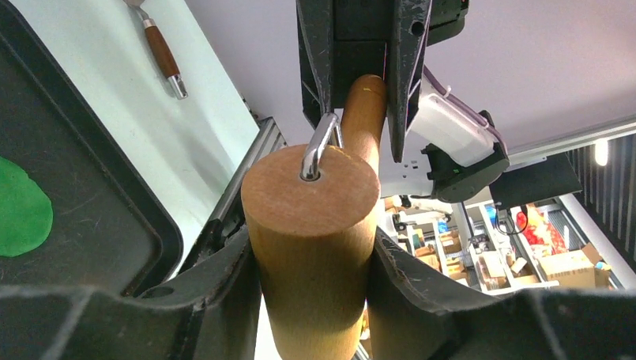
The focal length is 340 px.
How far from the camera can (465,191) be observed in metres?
0.511

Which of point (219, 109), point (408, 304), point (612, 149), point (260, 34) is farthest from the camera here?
point (612, 149)

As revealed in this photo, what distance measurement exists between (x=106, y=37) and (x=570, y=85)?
2.969 feet

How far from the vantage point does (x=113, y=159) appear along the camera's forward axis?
0.398 m

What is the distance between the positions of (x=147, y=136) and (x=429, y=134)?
15.09 inches

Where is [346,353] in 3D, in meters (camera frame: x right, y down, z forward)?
(0.011, 0.068, 0.132)

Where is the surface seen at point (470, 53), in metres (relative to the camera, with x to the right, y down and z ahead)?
(0.329, -0.273, 0.730)

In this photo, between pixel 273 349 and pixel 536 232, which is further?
pixel 536 232

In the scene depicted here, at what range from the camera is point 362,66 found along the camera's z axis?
9.76 inches

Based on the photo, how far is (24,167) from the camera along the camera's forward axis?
32.1 centimetres

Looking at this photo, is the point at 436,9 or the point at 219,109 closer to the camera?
the point at 436,9

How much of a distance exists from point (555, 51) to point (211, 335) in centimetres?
88.6

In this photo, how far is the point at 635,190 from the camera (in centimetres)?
328.3

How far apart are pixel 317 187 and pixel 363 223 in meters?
0.017

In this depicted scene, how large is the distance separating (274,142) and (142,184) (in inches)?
17.53

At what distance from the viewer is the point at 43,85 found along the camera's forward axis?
0.359 meters

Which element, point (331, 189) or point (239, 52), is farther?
point (239, 52)

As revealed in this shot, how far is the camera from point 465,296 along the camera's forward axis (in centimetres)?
6.7

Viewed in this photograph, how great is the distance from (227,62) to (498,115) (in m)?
0.656

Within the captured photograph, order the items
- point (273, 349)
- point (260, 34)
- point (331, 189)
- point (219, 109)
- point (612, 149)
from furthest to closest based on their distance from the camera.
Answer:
1. point (612, 149)
2. point (260, 34)
3. point (219, 109)
4. point (273, 349)
5. point (331, 189)

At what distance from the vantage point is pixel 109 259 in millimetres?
373

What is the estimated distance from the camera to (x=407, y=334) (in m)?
0.076

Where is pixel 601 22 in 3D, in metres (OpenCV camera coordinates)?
(0.566, -0.314, 0.671)
